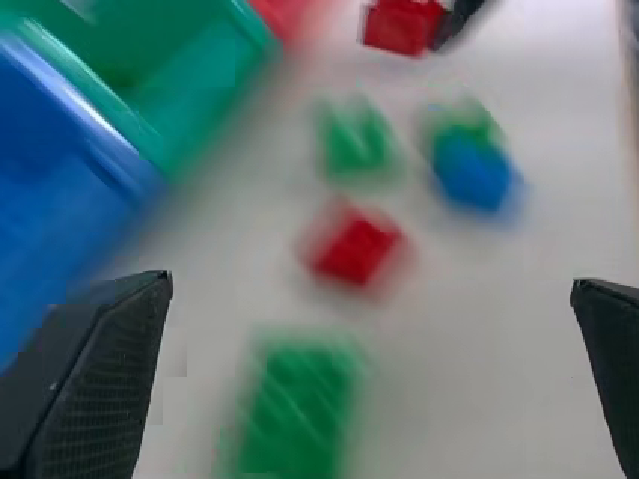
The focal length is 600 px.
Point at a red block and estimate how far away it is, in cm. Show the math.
Location: (400, 21)
Endpoints: (366, 13), (435, 30)
Apparent span = √((435 - 366)² + (30 - 13)²) = 71 px
Actual span ≈ 4.0 cm
Distance = focal length × actual span / apparent span = 600 × 4.0 / 71 = 33.8 cm
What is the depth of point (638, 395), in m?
0.082
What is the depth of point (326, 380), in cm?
19.2
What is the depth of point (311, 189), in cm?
28.0
